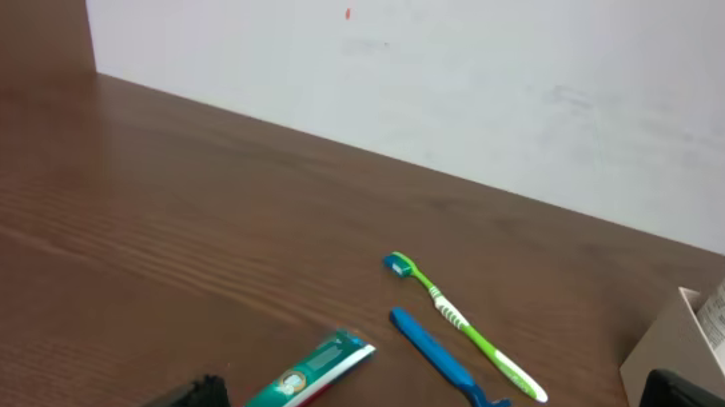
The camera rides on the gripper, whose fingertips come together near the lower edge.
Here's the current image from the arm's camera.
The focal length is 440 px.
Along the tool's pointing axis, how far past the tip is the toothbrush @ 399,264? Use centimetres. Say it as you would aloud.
Twenty-eight centimetres
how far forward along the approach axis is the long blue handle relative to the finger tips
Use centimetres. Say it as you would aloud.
Sixteen centimetres
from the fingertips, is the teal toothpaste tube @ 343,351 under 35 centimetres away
Yes
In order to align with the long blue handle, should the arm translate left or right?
Right
